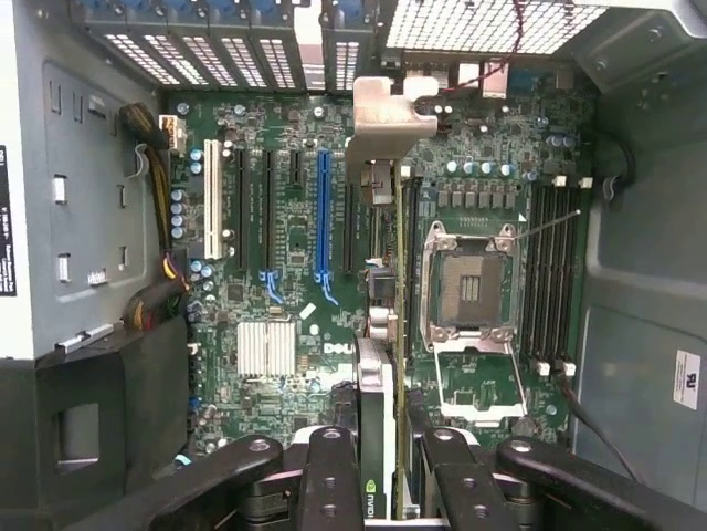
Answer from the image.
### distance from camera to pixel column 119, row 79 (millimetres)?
262 mm.

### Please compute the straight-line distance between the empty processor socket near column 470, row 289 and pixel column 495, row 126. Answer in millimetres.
125 mm.

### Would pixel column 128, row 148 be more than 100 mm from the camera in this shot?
Yes.

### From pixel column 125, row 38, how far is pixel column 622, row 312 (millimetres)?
350 mm.

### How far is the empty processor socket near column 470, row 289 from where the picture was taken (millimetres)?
339 mm.

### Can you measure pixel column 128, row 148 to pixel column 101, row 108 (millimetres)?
36 mm.

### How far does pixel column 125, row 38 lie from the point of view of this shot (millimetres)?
228 mm.

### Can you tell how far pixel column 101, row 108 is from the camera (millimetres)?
242 mm.

